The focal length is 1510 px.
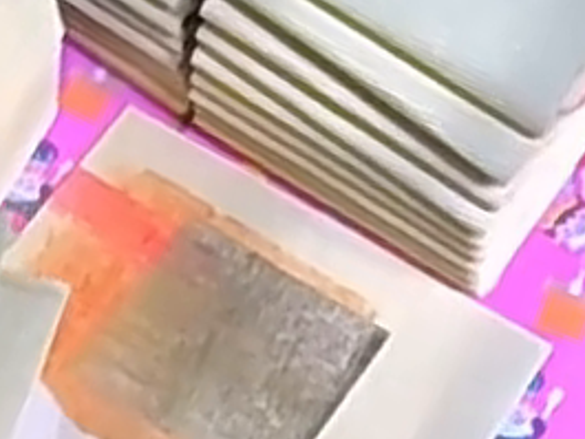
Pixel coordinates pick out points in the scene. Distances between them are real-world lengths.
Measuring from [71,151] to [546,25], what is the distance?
0.238 metres

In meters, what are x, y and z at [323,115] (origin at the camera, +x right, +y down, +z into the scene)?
(0.013, -0.044, 0.635)

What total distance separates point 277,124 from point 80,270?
0.361 ft

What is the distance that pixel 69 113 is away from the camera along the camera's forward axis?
0.715 metres

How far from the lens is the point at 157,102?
2.303 ft

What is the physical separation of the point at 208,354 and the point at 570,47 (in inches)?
8.03

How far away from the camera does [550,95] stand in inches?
22.73

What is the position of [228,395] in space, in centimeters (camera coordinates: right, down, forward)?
(-2.7, 7.4, 64.6)

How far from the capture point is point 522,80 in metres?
0.580

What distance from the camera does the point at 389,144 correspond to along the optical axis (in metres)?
0.618

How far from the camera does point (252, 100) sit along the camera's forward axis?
0.652m

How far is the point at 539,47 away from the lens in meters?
0.584

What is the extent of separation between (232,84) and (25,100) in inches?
3.45

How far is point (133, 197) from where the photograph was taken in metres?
0.690

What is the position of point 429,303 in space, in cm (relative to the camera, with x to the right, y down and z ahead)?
(6.0, 3.7, 65.8)

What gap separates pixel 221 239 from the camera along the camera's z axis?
0.679 m
